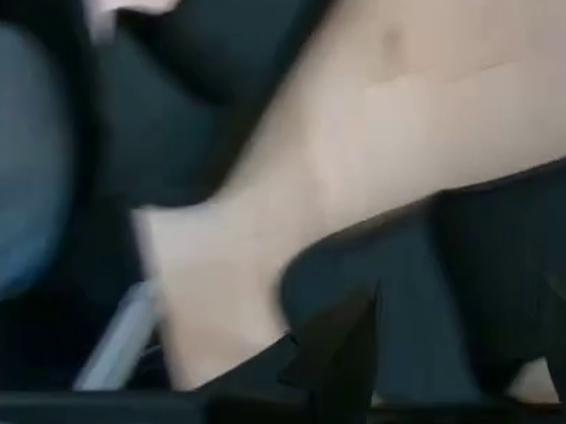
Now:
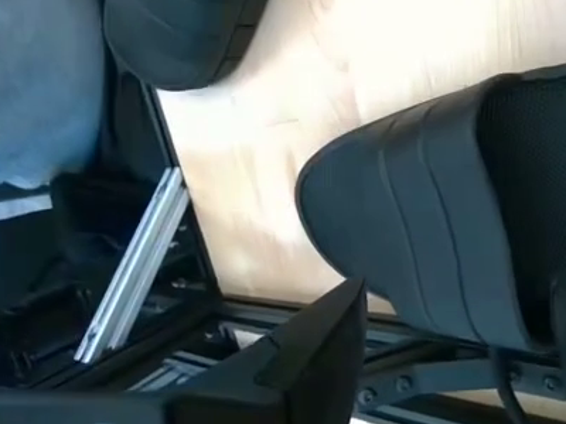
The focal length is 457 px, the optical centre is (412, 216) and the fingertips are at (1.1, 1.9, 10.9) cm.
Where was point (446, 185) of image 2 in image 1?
[404, 274]
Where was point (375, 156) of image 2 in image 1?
[346, 255]
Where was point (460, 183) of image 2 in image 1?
[415, 270]
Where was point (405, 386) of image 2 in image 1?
out of view
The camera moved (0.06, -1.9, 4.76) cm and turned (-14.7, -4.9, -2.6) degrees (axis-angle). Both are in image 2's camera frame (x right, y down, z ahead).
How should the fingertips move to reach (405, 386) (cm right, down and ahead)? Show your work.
Match in image 1: out of view, so can't triangulate
Depth by eye ≈ 23.1 cm
Right of the camera = (x - centre x) · depth / focal length = (405 - 412) · 23.1 / 457 = -0.4 cm
Down from the camera = (y - centre y) · depth / focal length = (386 - 216) · 23.1 / 457 = 8.6 cm
Offset = (right, down, depth) - fingertips = (-0.4, 8.6, 23.1) - (1.1, 1.9, 10.9) = (-1.5, 6.7, 12.2) cm
Would closing now pinch that exact spot? no
